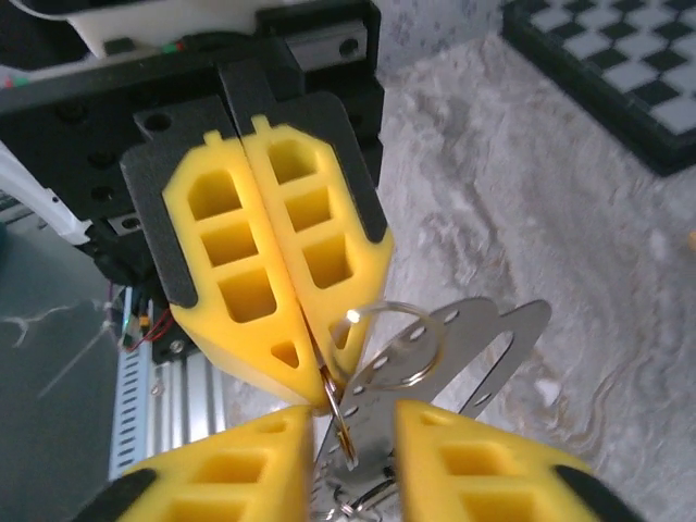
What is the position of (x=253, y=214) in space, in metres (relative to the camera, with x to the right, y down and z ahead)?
(-0.021, -0.010, 0.093)

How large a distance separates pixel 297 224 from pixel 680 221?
1.477 ft

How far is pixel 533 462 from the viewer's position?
0.064 metres

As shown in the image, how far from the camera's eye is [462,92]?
59.6 centimetres

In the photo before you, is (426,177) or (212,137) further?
(426,177)

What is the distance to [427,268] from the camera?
1.488ft

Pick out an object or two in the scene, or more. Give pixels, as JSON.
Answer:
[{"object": "silvery keyring", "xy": [404, 339]}]

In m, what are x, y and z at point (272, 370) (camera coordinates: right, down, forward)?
(-0.016, 0.023, 0.088)

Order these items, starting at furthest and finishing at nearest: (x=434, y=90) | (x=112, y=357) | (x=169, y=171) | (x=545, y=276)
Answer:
(x=434, y=90) → (x=112, y=357) → (x=545, y=276) → (x=169, y=171)

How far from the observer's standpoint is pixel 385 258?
0.096 metres

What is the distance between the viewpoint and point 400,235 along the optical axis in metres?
0.488

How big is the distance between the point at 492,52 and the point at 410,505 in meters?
0.689

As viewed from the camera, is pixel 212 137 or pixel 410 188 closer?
pixel 212 137

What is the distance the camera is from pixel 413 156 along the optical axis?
0.553 m

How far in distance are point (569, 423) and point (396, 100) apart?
482 millimetres

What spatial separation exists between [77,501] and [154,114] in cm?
47.6

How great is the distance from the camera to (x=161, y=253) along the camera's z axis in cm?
8.8

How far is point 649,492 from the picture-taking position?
300mm
